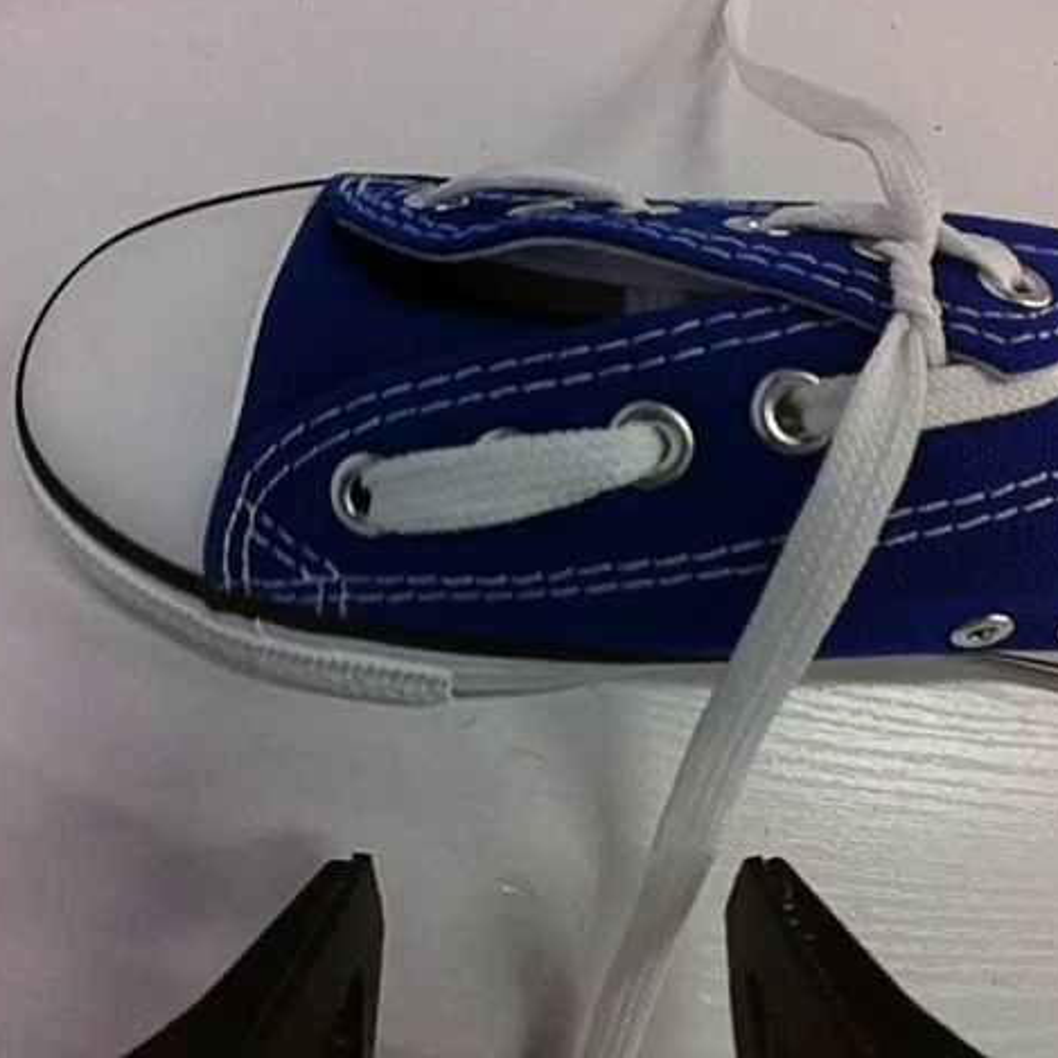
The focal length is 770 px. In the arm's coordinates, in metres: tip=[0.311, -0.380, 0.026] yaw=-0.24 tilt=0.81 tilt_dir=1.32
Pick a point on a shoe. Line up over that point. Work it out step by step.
Shoe: pixel (407, 438)
Going straight down, the gripper lands at: (566, 872)
Offset right in the image ≈ -0.018 m
Offset up in the image ≈ 0.052 m
Image right, in the arm's axes = (cos(yaw), sin(yaw)) = (cos(-0.24), sin(-0.24)) = (0.971, -0.238)
Image up, in the arm's axes = (-sin(yaw), cos(yaw)) = (0.238, 0.971)
Move = offset right × image right + offset up × image up = -0.018 × (0.971, -0.238) + 0.052 × (0.238, 0.971) = (-0.005, 0.055) m
Goal = tip + move = (0.311, -0.380) + (-0.005, 0.055) = (0.306, -0.325) m
Distance to move = √((-0.005)² + 0.055²) = 0.055 m
Already lined up (within 0.02 m)? 0.055 ≥ 0.02, so no
